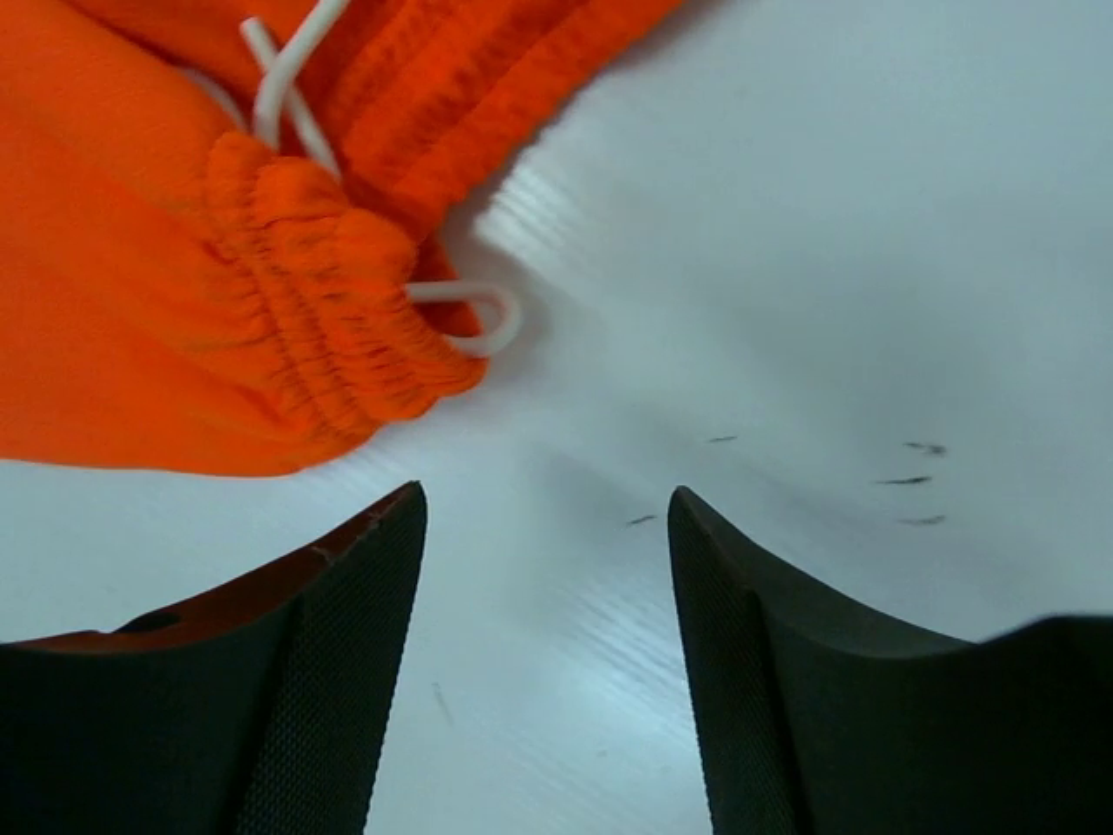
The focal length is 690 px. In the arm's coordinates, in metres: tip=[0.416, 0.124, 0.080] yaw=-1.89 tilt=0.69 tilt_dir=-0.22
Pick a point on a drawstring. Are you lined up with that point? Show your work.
Drawstring: at (280, 65)
Where the gripper would land, going straight down: (570, 436)
Error right in the image ≈ -0.072 m
Error up in the image ≈ 0.101 m
Image right, in the arm's axes = (cos(yaw), sin(yaw)) = (cos(-1.89), sin(-1.89)) = (-0.314, -0.949)
Image up, in the arm's axes = (-sin(yaw), cos(yaw)) = (0.949, -0.314)
Move = error right × image right + error up × image up = -0.072 × (-0.314, -0.949) + 0.101 × (0.949, -0.314) = (0.118, 0.037) m
New position = tip + move = (0.416, 0.124) + (0.118, 0.037) = (0.534, 0.161) m
Length of the move = √(0.118² + 0.037²) = 0.124 m
Lined up (within 0.02 m)? 0.124 ≥ 0.02, so no
